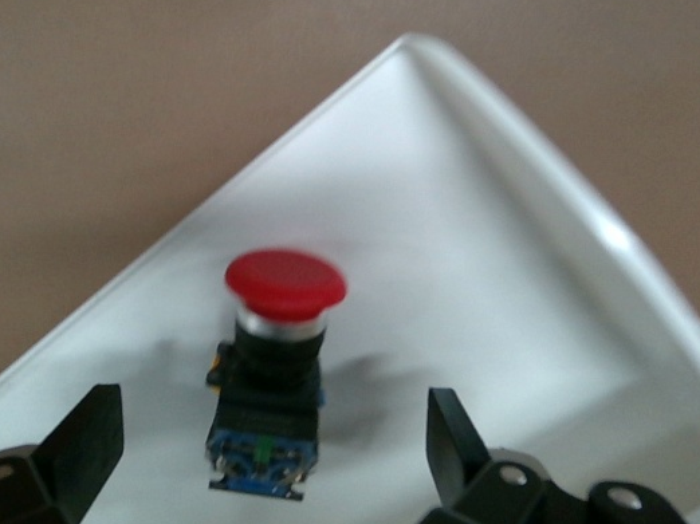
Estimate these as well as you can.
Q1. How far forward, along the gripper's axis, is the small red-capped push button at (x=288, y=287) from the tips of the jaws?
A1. 0.8 in in the pointing direction.

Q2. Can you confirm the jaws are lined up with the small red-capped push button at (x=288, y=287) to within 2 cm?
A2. no

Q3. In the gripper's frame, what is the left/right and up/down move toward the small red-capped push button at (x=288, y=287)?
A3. It's 0.1 in right and 1.2 in up.

